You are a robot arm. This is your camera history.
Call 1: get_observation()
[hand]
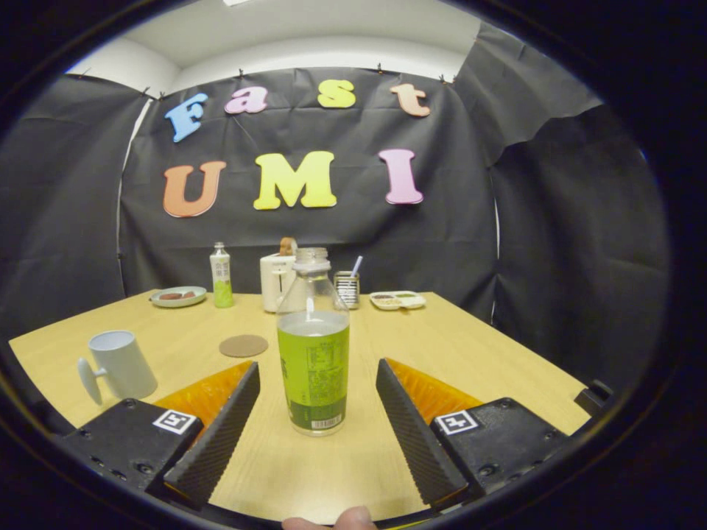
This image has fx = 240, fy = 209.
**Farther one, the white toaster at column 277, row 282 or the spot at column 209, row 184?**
The spot at column 209, row 184.

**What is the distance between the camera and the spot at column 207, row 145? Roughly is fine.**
83 centimeters.

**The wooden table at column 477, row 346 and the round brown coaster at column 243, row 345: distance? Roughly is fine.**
46 centimeters.

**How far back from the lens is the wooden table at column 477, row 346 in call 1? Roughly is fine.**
39 centimeters.

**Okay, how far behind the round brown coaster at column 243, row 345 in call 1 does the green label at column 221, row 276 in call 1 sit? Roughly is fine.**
22 centimeters.

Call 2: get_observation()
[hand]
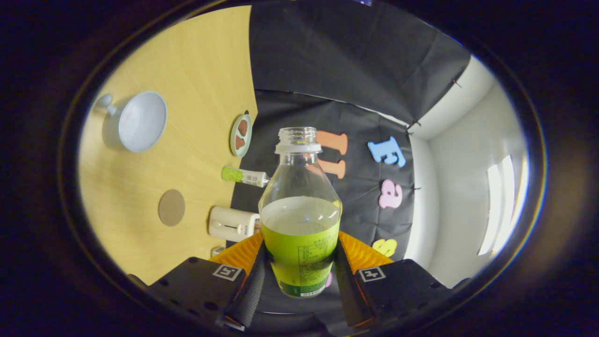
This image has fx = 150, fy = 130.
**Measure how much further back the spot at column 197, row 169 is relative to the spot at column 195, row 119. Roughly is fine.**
7 centimeters.

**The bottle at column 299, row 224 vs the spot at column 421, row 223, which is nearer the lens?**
The bottle at column 299, row 224.

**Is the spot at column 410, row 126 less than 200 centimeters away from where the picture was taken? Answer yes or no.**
Yes.

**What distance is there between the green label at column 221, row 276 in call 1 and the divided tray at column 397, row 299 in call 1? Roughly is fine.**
52 centimeters.

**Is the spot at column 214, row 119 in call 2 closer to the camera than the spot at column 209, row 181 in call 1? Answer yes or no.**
Yes.

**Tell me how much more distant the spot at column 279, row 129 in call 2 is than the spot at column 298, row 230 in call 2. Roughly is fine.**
79 centimeters.

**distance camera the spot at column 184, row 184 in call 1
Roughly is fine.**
82 centimeters.

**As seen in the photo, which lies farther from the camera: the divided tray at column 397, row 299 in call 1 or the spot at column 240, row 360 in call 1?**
The divided tray at column 397, row 299 in call 1.

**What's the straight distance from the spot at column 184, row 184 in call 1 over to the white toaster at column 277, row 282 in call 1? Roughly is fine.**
77 centimeters.

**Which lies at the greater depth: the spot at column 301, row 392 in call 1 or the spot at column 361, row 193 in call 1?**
The spot at column 361, row 193 in call 1.

